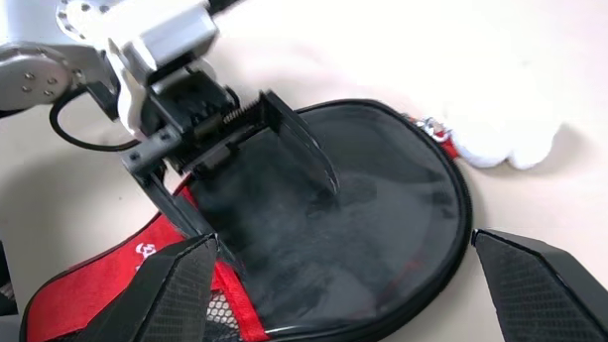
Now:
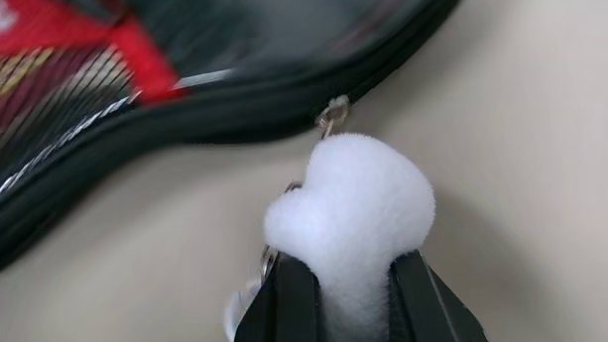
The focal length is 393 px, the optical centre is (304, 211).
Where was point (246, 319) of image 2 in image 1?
on the gripper
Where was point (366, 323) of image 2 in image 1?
out of view
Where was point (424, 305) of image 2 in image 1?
on the gripper
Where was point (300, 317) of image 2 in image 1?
on the gripper
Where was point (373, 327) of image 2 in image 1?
out of view
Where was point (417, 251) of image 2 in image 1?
on the gripper
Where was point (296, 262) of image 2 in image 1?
on the gripper
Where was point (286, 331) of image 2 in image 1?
on the gripper
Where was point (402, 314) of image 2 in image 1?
on the gripper
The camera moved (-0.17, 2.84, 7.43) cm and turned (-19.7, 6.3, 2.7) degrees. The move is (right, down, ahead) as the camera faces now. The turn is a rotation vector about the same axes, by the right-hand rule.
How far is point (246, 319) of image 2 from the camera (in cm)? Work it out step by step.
Same point in image 1: it moves with the camera, so can't triangulate
Estimated depth: about 6.6 cm
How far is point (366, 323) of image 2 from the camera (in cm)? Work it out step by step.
Same point in image 1: out of view, so can't triangulate
Estimated depth: about 7.1 cm
